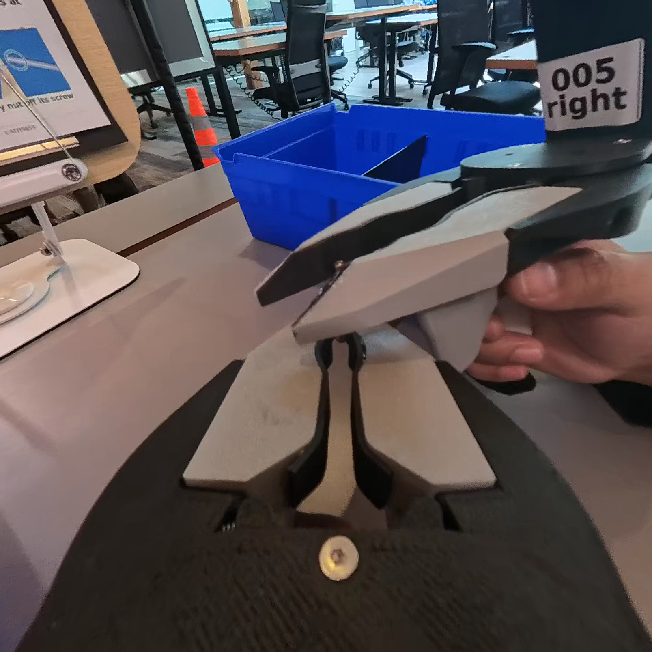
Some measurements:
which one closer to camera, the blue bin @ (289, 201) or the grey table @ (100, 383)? The grey table, I think.
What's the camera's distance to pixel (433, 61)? Somewhere near 4.189 m.
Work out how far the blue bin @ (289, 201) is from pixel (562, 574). 0.323 m
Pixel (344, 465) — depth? That's 0.197 m.
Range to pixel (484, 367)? 0.170 m or so.
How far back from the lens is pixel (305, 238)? I'd say 0.349 m.
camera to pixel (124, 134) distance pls Depth: 0.287 m.
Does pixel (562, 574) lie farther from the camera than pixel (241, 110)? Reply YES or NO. NO
